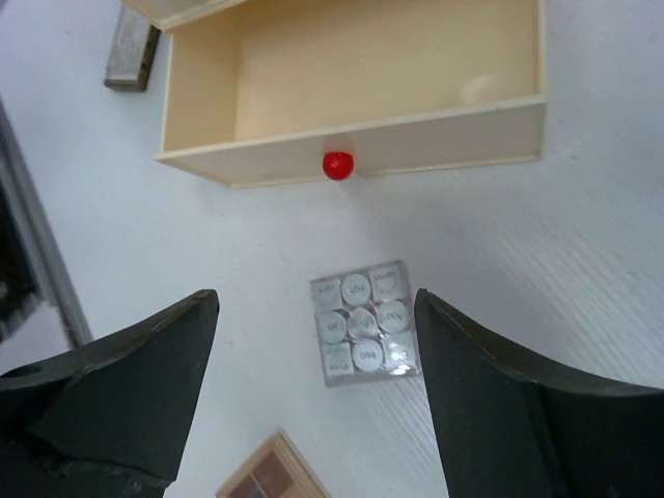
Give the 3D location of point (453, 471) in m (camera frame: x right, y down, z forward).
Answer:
(0.032, 0.056, 0.105)

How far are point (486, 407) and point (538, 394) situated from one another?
23mm

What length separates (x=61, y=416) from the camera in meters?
0.065

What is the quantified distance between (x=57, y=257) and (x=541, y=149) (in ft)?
1.495

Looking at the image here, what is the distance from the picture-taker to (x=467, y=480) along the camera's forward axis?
0.095 metres

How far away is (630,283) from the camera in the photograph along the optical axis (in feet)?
0.672

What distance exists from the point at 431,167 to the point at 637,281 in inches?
4.99

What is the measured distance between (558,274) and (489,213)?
51mm

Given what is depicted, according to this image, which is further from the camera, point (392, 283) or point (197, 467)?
point (197, 467)

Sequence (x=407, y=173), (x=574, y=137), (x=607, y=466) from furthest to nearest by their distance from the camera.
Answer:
(x=407, y=173)
(x=574, y=137)
(x=607, y=466)

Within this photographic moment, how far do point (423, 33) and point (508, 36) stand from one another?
5.4 cm

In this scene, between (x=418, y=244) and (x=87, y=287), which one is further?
(x=87, y=287)

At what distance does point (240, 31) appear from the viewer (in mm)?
333

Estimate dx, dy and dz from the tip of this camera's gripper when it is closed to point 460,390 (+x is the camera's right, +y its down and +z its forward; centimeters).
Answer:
(3.8, 1.7, -4.9)

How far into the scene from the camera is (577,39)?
22.8 centimetres

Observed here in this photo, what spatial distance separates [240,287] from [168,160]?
10.7cm

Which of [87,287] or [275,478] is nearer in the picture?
[275,478]

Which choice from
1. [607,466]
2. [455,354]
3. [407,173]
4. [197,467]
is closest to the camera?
[607,466]

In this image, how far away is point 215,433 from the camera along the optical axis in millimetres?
308

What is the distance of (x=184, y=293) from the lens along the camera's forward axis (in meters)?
0.338

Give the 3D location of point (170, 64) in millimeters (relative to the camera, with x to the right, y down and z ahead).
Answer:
(-107, -126, 266)

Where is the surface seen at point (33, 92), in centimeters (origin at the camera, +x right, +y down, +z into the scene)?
(-35.5, -19.3, 47.8)

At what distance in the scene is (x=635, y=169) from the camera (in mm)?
209

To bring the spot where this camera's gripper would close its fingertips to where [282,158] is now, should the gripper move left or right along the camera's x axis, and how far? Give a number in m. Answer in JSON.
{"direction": "left", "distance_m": 0.024}

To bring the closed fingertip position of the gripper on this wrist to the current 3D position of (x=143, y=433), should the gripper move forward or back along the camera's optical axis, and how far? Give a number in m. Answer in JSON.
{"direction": "back", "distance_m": 0.055}

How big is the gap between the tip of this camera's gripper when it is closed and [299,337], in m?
0.143

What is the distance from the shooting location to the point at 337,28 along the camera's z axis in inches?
11.75
